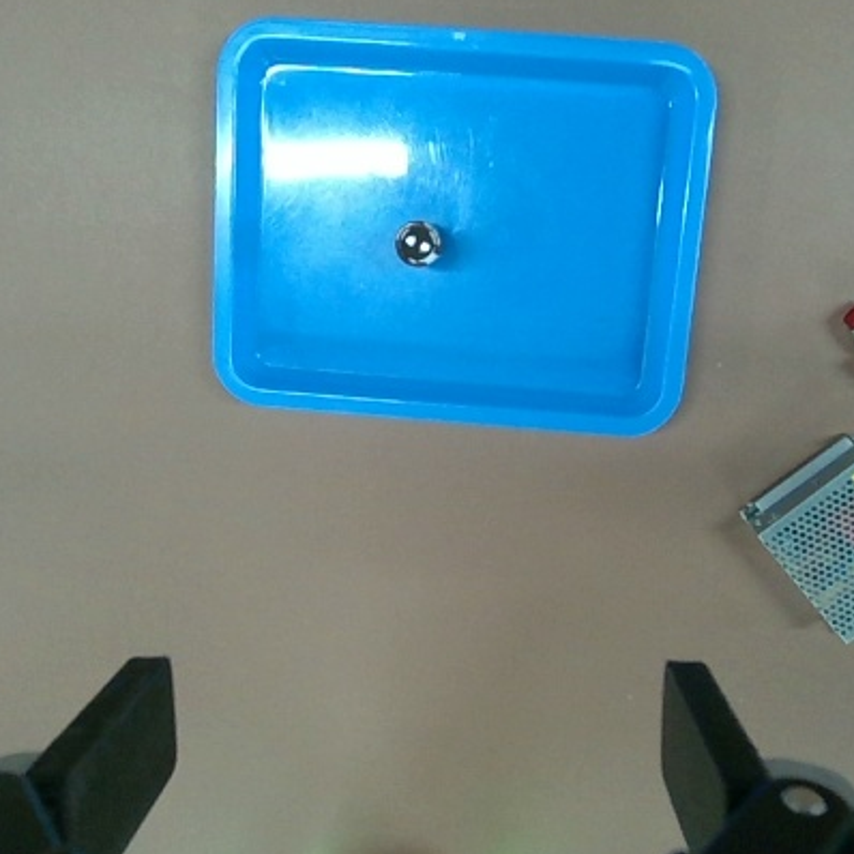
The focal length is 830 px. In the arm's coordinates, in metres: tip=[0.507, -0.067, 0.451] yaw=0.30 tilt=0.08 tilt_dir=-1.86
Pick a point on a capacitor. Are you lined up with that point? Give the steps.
Capacitor: pixel (421, 247)
Spot straight below the gripper: (483, 384)
Error right in the image ≈ -0.039 m
Error up in the image ≈ 0.099 m
Image right, in the arm's axes = (cos(yaw), sin(yaw)) = (cos(0.30), sin(0.30)) = (0.955, 0.296)
Image up, in the arm's axes = (-sin(yaw), cos(yaw)) = (-0.296, 0.955)
Move = error right × image right + error up × image up = -0.039 × (0.955, 0.296) + 0.099 × (-0.296, 0.955) = (-0.067, 0.083) m
Goal = tip + move = (0.507, -0.067) + (-0.067, 0.083) = (0.440, 0.016) m
Distance to move = √((-0.067)² + 0.083²) = 0.107 m
Lined up (within 0.02 m)? 0.107 ≥ 0.02, so no
